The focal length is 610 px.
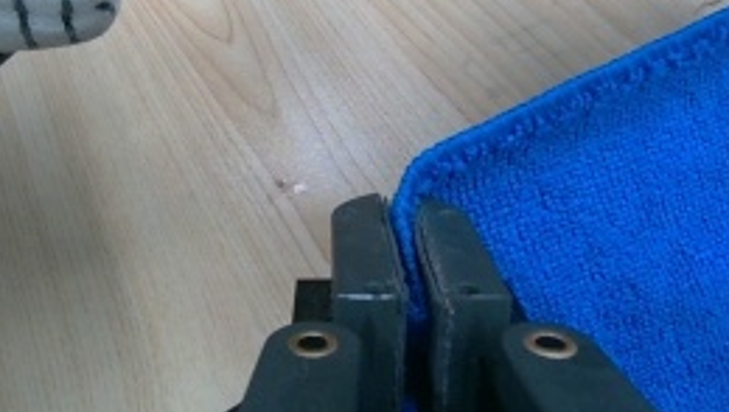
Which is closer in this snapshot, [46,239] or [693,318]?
[693,318]

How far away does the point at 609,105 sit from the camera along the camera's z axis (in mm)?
142

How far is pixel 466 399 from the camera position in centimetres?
7.8

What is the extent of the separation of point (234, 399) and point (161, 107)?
0.344 ft

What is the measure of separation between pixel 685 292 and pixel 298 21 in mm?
161

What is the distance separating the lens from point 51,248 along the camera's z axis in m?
0.18

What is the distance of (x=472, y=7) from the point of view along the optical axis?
23.7cm

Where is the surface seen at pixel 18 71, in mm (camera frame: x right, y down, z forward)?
(-125, -49, 215)

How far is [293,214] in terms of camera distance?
7.31 inches

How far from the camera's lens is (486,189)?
131mm

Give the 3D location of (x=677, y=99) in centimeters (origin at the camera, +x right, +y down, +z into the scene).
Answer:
(7.6, -2.6, 15.2)

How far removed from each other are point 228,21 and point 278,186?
0.263 feet

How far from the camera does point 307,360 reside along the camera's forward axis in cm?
6.8

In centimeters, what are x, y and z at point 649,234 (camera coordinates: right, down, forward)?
(6.7, 0.7, 14.6)

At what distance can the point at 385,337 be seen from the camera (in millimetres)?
78

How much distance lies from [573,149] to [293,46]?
121mm

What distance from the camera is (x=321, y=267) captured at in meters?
0.18

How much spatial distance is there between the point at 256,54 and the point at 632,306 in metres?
0.15

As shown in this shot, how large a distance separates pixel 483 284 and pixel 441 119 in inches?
5.31

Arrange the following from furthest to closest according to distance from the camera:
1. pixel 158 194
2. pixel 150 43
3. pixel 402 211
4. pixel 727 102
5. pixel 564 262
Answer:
pixel 150 43 > pixel 158 194 > pixel 727 102 > pixel 564 262 > pixel 402 211

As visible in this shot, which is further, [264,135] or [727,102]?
[264,135]

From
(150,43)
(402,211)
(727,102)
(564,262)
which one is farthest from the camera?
(150,43)
